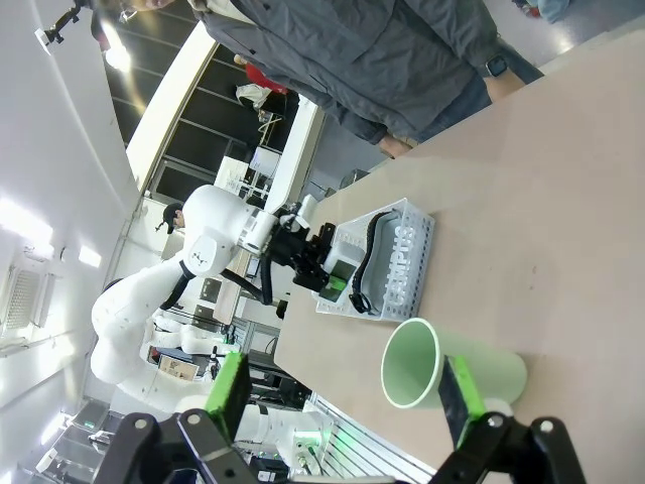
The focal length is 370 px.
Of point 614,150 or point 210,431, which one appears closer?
point 210,431

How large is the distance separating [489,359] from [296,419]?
824 mm

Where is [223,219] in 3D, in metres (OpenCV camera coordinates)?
(-0.158, -0.058, 0.607)

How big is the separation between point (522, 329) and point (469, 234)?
0.210m

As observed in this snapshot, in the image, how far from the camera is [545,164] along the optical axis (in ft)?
1.417

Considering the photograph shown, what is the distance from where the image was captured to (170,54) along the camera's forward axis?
4.804 metres

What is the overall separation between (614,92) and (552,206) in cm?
17.8

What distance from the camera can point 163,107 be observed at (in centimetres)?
509.7

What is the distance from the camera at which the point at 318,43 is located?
617mm

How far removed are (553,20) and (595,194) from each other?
1.854 m

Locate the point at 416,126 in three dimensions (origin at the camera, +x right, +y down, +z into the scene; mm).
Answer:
(224, -284, 771)

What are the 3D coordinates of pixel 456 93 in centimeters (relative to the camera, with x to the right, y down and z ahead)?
(28.1, -32.4, 66.0)

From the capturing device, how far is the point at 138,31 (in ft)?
14.967

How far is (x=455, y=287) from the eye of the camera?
1.930 feet

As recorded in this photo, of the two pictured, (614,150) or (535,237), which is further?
(535,237)

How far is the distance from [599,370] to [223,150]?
5.879m

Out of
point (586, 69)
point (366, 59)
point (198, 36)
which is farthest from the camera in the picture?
point (198, 36)

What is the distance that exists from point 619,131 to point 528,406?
347mm

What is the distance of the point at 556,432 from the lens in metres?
0.077

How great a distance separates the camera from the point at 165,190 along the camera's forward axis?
18.064 feet

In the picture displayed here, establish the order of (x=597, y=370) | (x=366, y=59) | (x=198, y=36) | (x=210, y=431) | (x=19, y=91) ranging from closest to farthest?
1. (x=210, y=431)
2. (x=597, y=370)
3. (x=366, y=59)
4. (x=19, y=91)
5. (x=198, y=36)

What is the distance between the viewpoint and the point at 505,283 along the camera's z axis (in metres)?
0.471
